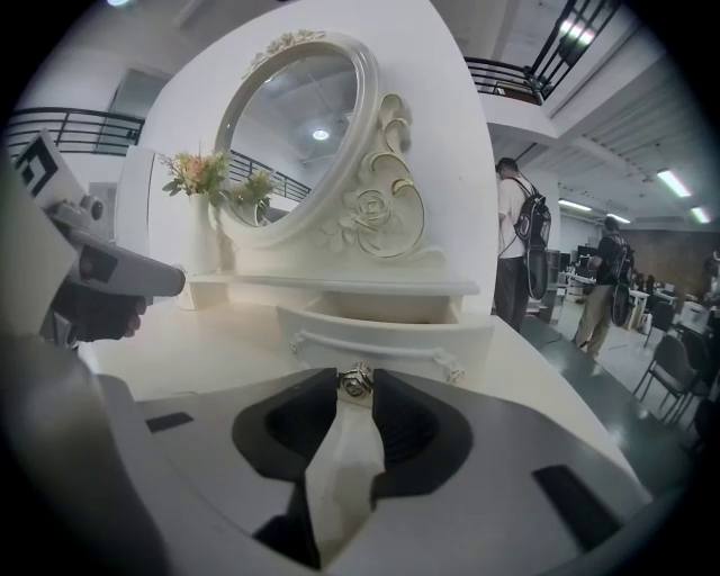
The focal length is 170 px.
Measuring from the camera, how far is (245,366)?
17.2cm

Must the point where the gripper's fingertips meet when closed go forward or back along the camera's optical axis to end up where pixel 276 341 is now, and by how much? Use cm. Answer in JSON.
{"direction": "forward", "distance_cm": 12.4}

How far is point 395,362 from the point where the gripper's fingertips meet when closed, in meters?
0.032

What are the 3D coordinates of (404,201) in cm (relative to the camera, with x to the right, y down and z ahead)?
(7.2, -13.6, 25.4)

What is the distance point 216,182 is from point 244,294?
11.78 inches

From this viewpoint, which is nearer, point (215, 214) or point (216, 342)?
point (216, 342)

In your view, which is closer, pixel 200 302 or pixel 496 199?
pixel 496 199

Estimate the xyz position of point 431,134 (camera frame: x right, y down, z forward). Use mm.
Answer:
(134, -285, 243)

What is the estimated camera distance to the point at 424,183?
0.272 metres

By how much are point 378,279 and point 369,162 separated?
218mm

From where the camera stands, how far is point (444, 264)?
27.0 cm

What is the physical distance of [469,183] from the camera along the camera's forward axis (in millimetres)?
252

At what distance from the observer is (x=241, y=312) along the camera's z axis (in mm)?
343

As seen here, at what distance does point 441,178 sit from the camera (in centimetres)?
26.3

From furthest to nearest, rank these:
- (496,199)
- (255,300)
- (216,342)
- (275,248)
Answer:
1. (255,300)
2. (275,248)
3. (496,199)
4. (216,342)

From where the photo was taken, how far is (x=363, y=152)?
248 mm

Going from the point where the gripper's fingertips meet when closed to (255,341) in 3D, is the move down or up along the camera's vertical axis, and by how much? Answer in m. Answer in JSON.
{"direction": "down", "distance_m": 0.030}

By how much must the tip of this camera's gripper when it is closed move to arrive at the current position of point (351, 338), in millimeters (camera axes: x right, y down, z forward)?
(1, -17, 9)

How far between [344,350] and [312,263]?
0.808ft

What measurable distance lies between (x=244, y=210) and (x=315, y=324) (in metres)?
0.501

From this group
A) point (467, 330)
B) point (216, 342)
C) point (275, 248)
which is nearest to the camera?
point (467, 330)

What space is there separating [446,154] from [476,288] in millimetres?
272

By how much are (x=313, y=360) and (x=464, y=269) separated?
0.289m

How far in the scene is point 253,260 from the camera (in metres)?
0.377

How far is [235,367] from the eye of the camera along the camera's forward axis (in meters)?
0.167

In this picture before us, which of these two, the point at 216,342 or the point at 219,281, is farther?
the point at 219,281

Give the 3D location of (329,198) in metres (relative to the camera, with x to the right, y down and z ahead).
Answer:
(-0.054, -0.155, 0.279)
